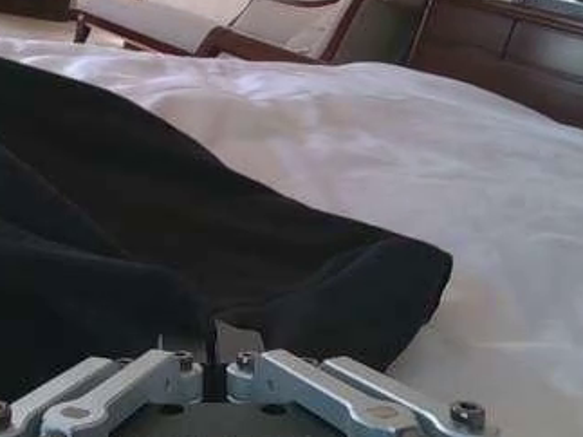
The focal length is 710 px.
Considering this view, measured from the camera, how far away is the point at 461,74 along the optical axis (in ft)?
10.205

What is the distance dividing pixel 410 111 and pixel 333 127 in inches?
10.42

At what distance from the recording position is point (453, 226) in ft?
1.870

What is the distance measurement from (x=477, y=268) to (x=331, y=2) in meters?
3.514

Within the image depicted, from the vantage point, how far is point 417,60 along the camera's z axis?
126.21 inches

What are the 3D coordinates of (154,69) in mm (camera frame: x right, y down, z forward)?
(-173, -188, 869)

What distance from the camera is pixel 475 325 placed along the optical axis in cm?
44.1

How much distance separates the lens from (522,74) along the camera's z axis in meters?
2.998

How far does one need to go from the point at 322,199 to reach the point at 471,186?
21.4 cm

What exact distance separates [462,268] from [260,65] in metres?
0.766

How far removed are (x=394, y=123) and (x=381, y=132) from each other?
8.3 centimetres

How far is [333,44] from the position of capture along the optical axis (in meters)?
3.137

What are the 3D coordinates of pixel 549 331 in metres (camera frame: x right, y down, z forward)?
(0.153, 0.068, 0.463)

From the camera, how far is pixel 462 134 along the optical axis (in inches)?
38.87

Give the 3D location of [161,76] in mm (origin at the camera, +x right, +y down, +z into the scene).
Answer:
(-160, -175, 854)

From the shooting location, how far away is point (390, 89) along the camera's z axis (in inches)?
49.44

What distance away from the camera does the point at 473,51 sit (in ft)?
10.110
